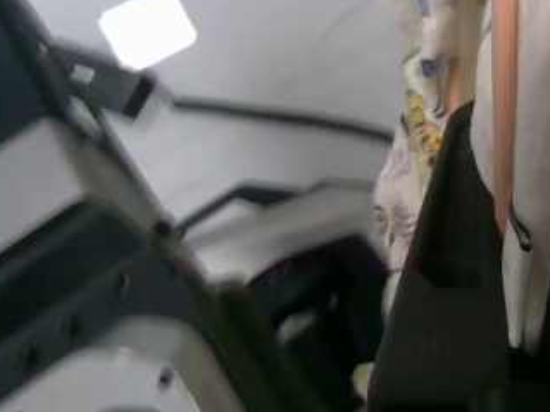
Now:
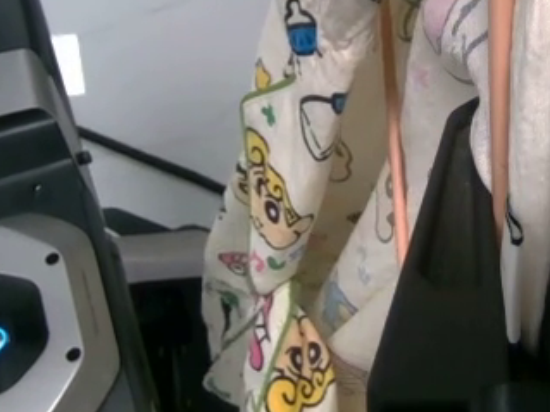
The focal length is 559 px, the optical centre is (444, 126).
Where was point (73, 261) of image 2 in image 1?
[190, 372]
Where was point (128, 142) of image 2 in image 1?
[238, 98]
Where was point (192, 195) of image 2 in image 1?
[321, 142]
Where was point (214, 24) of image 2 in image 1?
out of view
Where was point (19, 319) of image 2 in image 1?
out of view
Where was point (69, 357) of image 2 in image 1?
out of view
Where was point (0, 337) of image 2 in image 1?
out of view
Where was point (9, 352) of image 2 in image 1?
out of view
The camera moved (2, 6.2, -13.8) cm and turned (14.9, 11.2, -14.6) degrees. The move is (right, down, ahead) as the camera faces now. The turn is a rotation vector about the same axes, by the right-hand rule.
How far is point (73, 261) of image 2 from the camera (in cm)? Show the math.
Same point in image 1: (190, 372)
Lens distortion: too large to triangulate
Estimated depth ~ 35.3 cm
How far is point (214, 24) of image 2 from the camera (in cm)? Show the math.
Same point in image 1: out of view, so can't triangulate
Estimated depth ~ 132.6 cm
